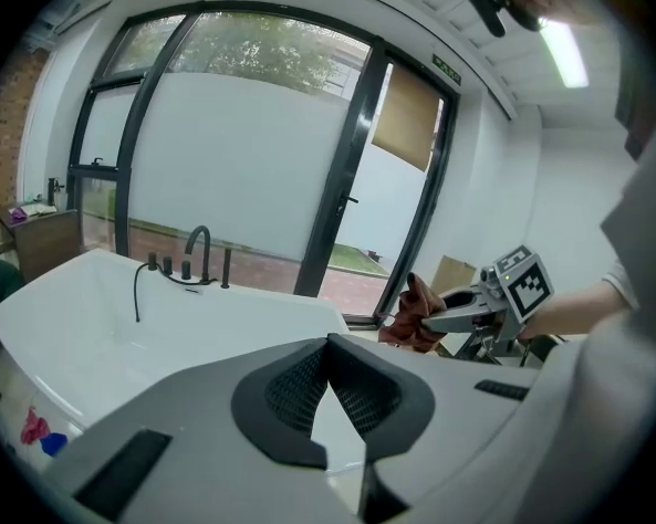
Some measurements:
Q1. I'd like the distance from the camera to the cloth seen at <410, 312>.
A1. 23.4 centimeters.

Q2. Where along the depth axis is the spot at <423, 165>, counting from the camera?
A2. 117.5 centimeters.

Q3. Checking: how far is the spot at <420, 306> from my camera right now?
A3. 22.4 centimeters.

Q4. Depth comparison between the spot at <478, 269> and the spot at <189, 165>: which is farther?
A4. The spot at <478, 269>.

Q5. Find out if the spot at <297, 222> is farther than 200 centimeters from the camera
A5. No.

Q6. What's the camera's distance to the spot at <246, 241>?
A6. 109.9 centimeters.

Q7. How long would a straight line from the spot at <478, 269> to the cloth seen at <410, 312> be?
A7. 176.0 centimeters.

Q8. In this picture, how far from the camera is the spot at <263, 332>?
A8. 66.6 centimeters.

